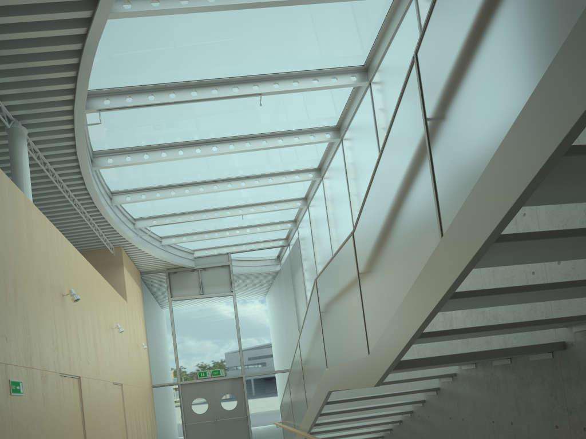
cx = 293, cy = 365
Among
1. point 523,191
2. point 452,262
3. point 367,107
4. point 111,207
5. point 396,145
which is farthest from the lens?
point 111,207

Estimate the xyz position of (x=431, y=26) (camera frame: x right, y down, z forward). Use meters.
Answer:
(0.66, -1.61, 2.32)

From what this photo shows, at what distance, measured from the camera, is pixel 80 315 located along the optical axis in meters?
7.49

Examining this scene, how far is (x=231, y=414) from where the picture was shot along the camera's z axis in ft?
49.7

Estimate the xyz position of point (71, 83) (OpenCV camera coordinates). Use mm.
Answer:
(-2589, -3286, 5676)

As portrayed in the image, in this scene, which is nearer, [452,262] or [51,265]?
[452,262]

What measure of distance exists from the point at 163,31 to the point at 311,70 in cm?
227

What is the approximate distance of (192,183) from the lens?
10.2 meters

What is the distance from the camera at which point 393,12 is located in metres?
6.23

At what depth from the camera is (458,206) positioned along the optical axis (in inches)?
89.2

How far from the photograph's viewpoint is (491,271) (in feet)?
15.5

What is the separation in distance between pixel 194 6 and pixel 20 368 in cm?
427

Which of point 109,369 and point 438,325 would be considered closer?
point 438,325

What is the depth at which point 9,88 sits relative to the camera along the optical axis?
5565 millimetres

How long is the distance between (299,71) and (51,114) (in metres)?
3.48

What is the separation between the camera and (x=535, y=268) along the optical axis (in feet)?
13.4

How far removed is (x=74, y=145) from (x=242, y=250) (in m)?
8.55

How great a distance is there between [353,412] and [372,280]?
6.95 metres

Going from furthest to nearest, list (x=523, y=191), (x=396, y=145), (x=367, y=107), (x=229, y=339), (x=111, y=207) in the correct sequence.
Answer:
(x=229, y=339) → (x=111, y=207) → (x=367, y=107) → (x=396, y=145) → (x=523, y=191)

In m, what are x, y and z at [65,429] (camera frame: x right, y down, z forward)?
(-2.93, 0.83, 6.26)

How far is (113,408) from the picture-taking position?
901 cm

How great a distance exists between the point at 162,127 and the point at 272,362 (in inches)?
337

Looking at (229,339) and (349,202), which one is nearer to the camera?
(349,202)
